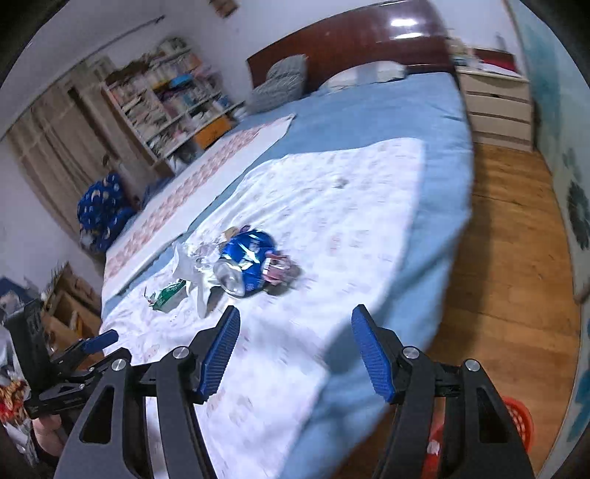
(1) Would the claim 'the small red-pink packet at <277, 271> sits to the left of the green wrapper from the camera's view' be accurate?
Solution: no
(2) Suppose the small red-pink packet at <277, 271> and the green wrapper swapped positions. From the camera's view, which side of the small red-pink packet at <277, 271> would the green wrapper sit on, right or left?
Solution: right
